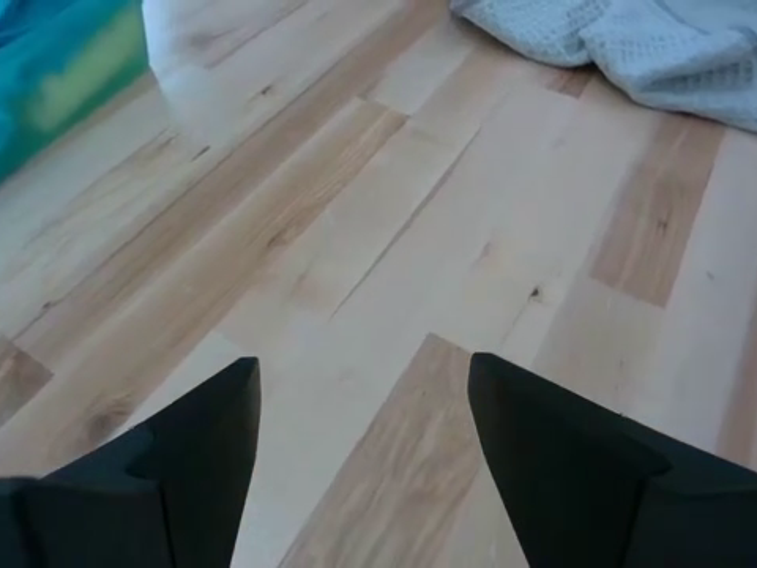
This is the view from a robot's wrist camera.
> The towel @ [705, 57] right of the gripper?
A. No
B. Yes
B. Yes
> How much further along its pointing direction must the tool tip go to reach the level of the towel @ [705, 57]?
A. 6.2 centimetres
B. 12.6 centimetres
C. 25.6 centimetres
C. 25.6 centimetres
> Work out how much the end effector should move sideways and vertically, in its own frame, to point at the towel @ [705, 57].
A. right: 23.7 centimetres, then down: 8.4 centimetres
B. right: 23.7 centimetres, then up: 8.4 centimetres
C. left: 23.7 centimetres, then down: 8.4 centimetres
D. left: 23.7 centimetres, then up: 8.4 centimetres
B. right: 23.7 centimetres, then up: 8.4 centimetres
